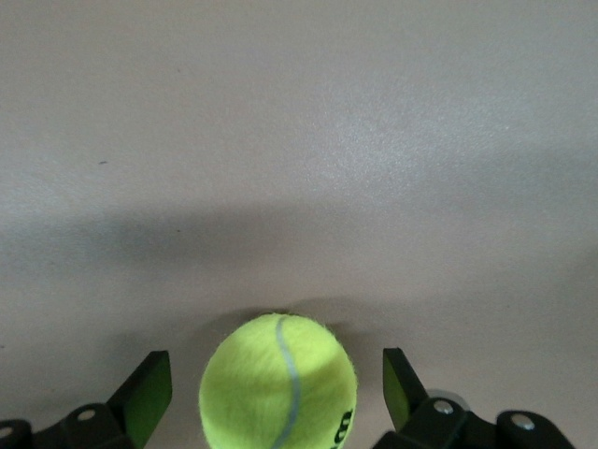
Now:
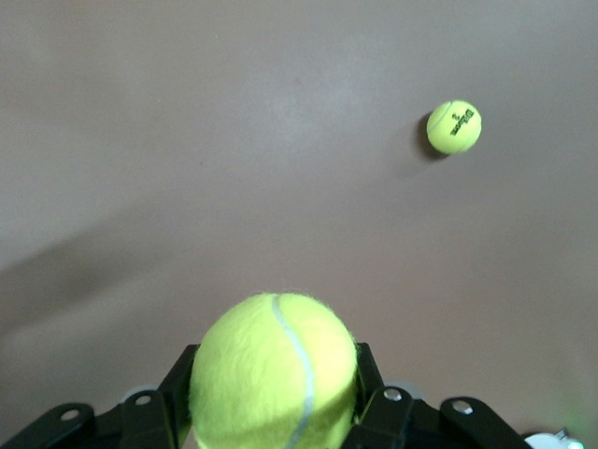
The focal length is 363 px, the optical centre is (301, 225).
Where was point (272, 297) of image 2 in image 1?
moved
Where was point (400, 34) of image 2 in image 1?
out of view
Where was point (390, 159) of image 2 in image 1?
[559, 308]
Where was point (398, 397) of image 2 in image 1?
on the gripper
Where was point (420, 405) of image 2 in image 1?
on the gripper
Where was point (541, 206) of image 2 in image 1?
out of view
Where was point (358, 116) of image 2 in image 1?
[518, 178]
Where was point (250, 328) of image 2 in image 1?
moved
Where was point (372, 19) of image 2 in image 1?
out of view
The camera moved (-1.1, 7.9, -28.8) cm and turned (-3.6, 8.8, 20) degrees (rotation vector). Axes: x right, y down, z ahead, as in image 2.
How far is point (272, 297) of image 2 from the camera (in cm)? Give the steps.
In image 1: it moved, so can't triangulate
Depth by eye ≈ 14.1 cm
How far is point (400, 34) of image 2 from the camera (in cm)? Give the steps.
In image 1: out of view, so can't triangulate
Depth by eye ≈ 48.3 cm
